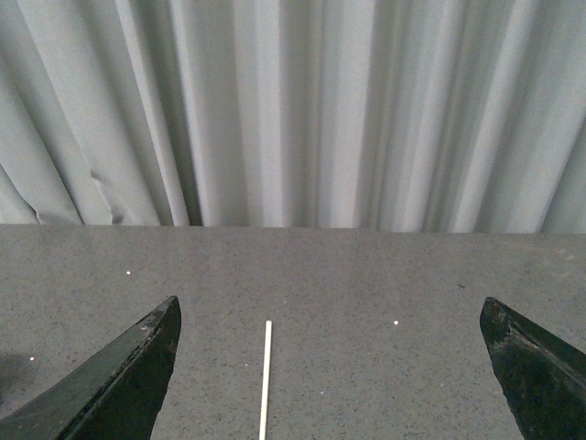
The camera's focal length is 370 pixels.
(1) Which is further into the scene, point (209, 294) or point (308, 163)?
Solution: Point (308, 163) sits farther back.
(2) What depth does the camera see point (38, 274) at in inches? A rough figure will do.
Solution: About 23 in from the camera.
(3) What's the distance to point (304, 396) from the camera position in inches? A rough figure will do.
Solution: It's about 15 in away.
